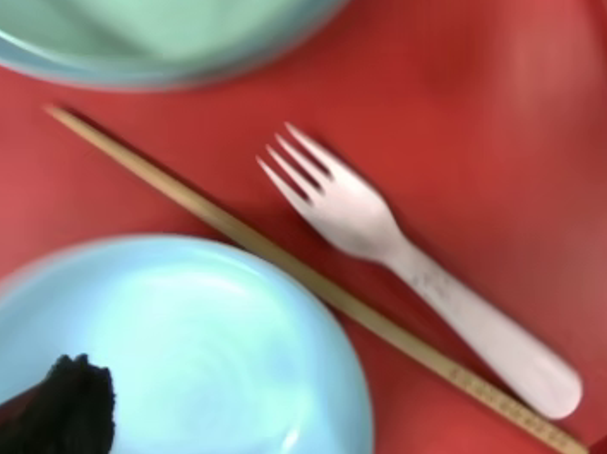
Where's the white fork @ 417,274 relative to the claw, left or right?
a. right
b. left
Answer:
a.
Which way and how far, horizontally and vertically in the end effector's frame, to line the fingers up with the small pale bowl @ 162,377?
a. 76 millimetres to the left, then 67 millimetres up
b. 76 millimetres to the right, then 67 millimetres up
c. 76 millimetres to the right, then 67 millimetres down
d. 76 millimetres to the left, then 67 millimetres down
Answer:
d.
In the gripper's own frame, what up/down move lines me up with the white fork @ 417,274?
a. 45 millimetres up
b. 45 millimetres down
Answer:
b.
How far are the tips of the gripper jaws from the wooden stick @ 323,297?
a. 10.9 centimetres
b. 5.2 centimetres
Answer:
a.
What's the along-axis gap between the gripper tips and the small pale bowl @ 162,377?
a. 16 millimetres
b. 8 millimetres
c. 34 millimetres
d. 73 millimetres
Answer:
d.
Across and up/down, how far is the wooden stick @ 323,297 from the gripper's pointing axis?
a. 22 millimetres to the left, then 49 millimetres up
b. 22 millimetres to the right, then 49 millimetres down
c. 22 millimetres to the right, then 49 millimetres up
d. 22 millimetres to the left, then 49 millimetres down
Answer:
d.
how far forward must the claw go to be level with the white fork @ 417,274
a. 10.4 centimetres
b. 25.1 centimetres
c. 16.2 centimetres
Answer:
a.
